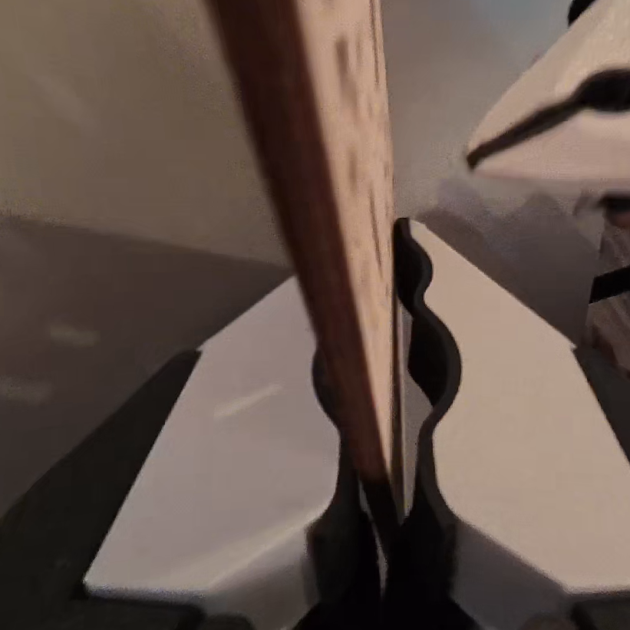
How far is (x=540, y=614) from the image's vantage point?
0.06 meters

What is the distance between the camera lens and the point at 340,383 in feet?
0.21

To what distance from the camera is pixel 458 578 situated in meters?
0.07

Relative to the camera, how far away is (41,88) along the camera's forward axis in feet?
0.47

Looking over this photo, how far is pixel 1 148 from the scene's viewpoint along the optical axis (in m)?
0.14

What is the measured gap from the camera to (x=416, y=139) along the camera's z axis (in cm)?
23.6

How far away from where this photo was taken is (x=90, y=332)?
136mm
